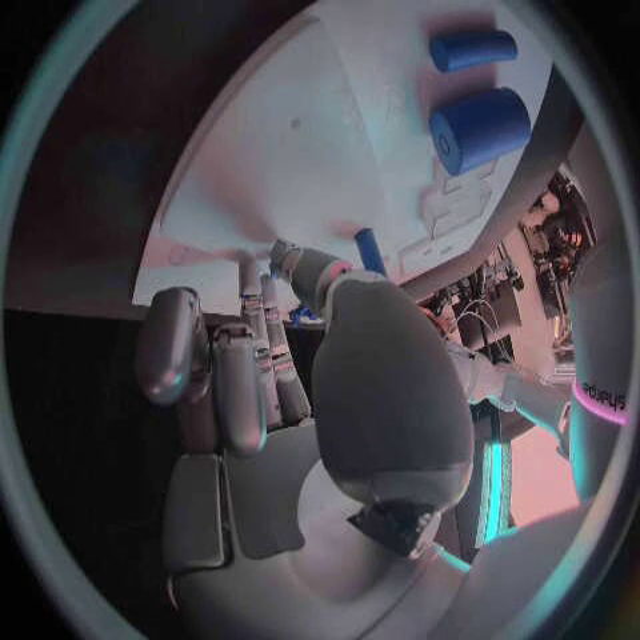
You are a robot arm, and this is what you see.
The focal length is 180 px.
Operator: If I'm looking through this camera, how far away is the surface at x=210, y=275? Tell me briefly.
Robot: Roughly 0.138 m from the viewpoint.
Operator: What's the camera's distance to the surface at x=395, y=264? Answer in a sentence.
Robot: Its depth is about 0.244 m.
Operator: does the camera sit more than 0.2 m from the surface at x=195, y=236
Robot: no
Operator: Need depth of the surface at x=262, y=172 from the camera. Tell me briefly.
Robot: Looks like 0.078 m.
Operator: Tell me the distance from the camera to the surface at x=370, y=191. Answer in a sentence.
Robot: It's 0.113 m away.
